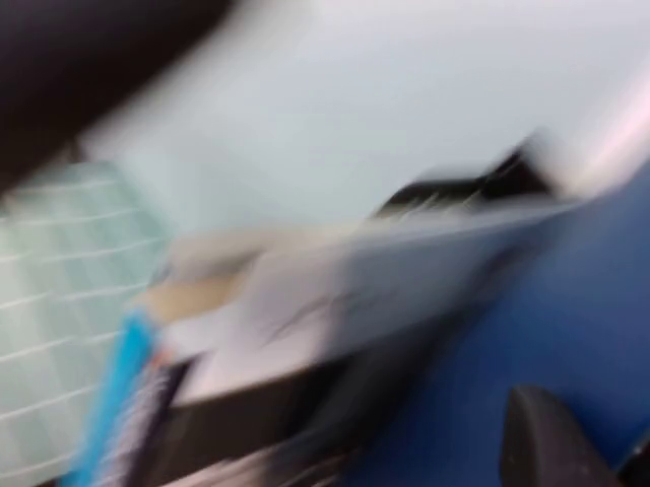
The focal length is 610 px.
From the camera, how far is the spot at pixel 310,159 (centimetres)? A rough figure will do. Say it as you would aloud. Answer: Fifty-seven centimetres
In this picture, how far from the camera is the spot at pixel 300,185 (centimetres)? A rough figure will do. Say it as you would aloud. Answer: Fifty-seven centimetres
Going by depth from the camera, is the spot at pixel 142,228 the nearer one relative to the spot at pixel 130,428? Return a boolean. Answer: False
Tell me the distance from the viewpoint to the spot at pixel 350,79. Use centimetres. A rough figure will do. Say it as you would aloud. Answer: Fifty-five centimetres
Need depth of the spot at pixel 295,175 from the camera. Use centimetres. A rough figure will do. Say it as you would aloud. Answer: Fifty-eight centimetres
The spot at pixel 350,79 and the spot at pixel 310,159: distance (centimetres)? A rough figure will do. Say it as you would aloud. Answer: Eight centimetres
